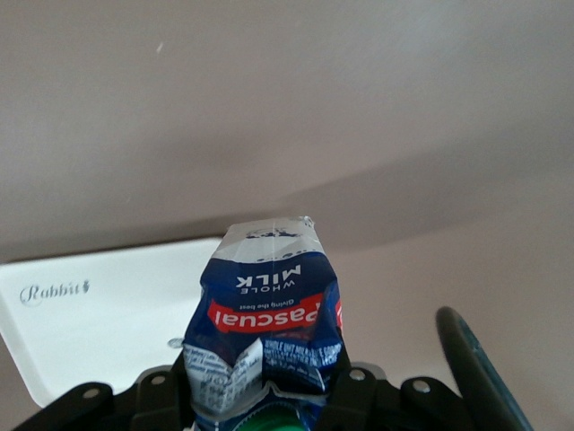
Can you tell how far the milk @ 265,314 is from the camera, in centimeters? About 11.8 cm.
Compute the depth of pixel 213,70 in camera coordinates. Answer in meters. About 0.339 m.
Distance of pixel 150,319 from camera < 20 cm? No.
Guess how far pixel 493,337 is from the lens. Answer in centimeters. About 45.6 cm.
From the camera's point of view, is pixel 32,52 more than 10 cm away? Yes.
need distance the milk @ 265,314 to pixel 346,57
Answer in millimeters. About 296 mm.
